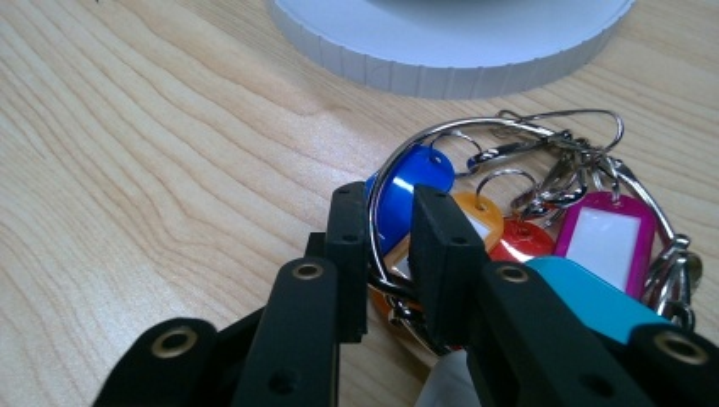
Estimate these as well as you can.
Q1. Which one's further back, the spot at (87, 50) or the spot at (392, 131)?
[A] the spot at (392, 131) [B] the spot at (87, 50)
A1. [B] the spot at (87, 50)

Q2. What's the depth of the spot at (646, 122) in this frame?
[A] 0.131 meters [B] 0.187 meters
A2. [A] 0.131 meters

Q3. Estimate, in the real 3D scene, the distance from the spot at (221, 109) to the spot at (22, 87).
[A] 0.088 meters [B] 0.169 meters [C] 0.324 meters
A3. [A] 0.088 meters

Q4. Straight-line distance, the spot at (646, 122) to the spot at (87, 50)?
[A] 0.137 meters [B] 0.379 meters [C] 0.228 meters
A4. [C] 0.228 meters

